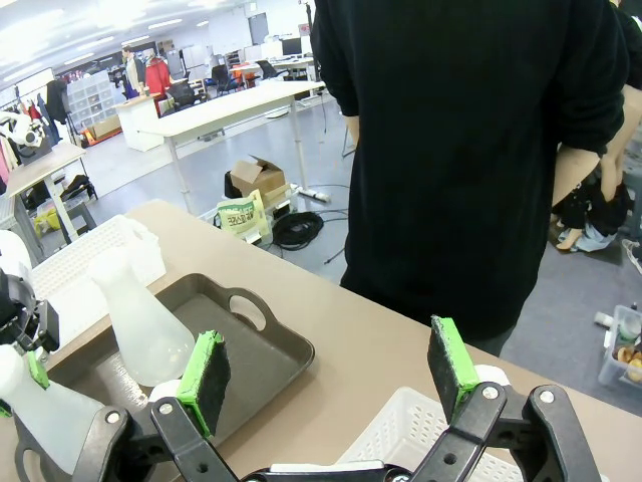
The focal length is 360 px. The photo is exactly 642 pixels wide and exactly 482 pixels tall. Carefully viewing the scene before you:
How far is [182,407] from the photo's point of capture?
0.309 ft

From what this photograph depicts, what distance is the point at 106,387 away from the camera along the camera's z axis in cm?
41.4

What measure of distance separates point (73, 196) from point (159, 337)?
3.925 meters

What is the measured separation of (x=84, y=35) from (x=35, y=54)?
95.2 centimetres

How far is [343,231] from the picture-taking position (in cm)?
230.0

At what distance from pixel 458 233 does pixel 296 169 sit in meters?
2.981

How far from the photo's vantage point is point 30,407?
0.234 m

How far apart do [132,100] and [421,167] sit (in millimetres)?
5390

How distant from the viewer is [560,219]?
179.4 cm

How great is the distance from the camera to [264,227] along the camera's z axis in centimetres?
221.5

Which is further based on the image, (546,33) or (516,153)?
(516,153)

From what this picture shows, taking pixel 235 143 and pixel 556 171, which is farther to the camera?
pixel 235 143

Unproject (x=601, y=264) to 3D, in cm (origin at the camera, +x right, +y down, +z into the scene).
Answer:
(155.3, 8.6, 159.8)

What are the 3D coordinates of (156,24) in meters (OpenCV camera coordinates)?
(-2.767, -3.758, 4.827)

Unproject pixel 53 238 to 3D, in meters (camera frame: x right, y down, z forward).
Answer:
(-2.703, -0.107, 2.958)

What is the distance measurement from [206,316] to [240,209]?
5.284ft

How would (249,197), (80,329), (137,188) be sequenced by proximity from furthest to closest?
(137,188)
(249,197)
(80,329)

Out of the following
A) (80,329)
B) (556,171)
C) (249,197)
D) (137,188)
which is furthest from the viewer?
(137,188)

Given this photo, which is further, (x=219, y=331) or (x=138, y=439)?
(x=219, y=331)

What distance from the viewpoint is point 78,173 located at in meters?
3.771

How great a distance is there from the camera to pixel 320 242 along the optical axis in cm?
223.0

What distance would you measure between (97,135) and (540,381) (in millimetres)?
7265

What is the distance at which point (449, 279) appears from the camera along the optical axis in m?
0.478
